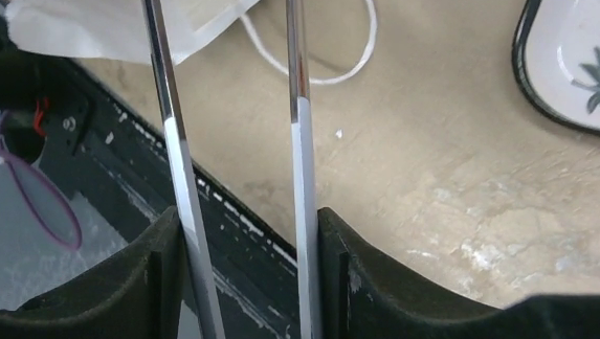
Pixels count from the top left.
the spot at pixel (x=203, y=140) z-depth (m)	0.39
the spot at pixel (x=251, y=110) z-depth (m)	0.36
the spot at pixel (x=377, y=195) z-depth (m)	0.33
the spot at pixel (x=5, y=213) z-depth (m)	0.53
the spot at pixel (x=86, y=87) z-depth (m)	0.44
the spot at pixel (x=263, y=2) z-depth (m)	0.34
